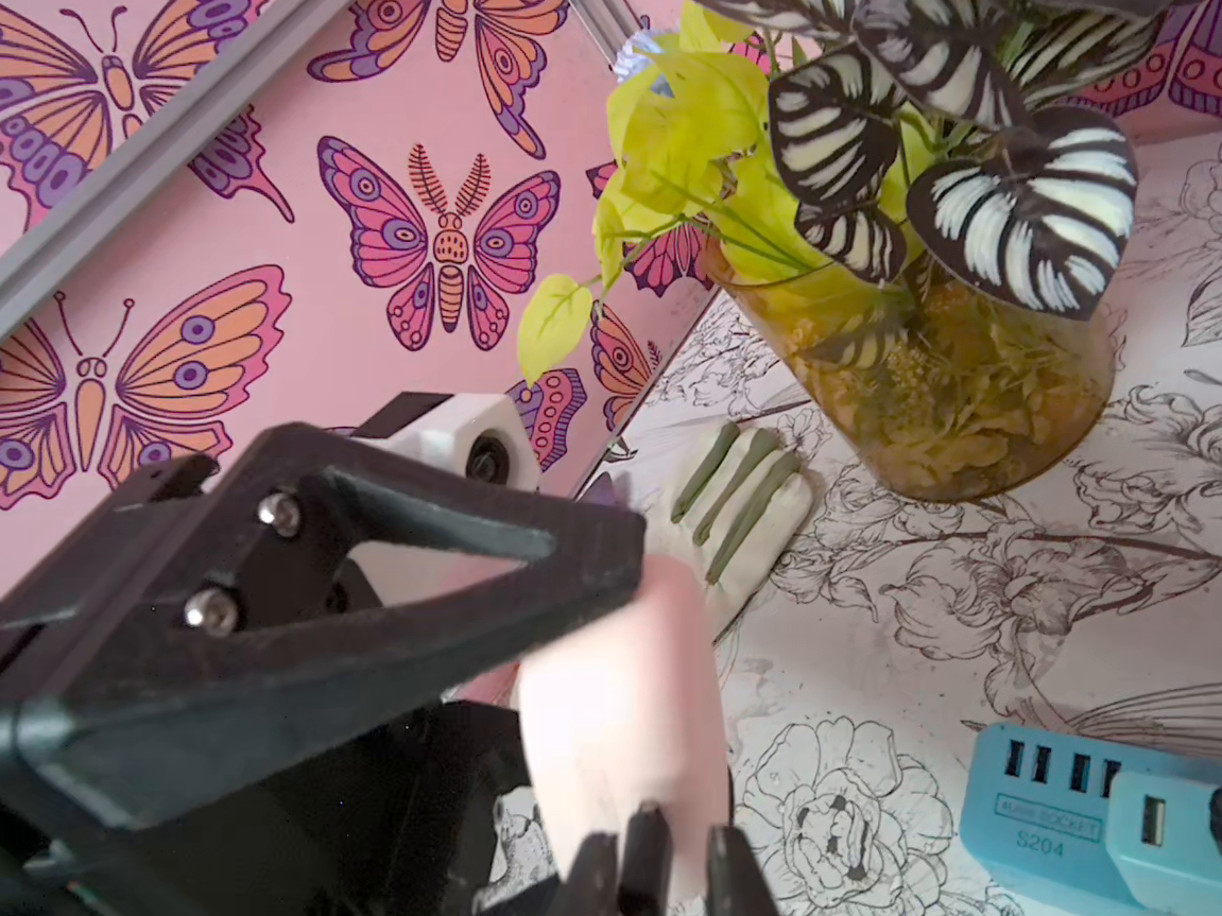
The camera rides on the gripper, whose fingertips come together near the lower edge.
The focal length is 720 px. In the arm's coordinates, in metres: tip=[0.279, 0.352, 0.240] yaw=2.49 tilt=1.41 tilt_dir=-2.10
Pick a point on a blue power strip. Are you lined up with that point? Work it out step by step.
Blue power strip: at (1033, 825)
Going straight down, the gripper lands at: (684, 888)
Error right in the picture ~ 0.013 m
Error up in the picture ~ 0.082 m
Picture right, in the arm's axes = (cos(yaw), sin(yaw)) = (cos(2.49), sin(2.49)) = (-0.795, 0.606)
Picture up, in the arm's axes = (-sin(yaw), cos(yaw)) = (-0.606, -0.795)
Move = error right * picture right + error up * picture up = 0.013 * (-0.795, 0.606) + 0.082 * (-0.606, -0.795) = (-0.060, -0.057) m
Goal = tip + move = (0.279, 0.352) + (-0.060, -0.057) = (0.219, 0.295) m
Length of the move = sqrt((-0.060)**2 + (-0.057)**2) = 0.083 m
Lined up (within 0.02 m)? 0.083 >= 0.02, so no
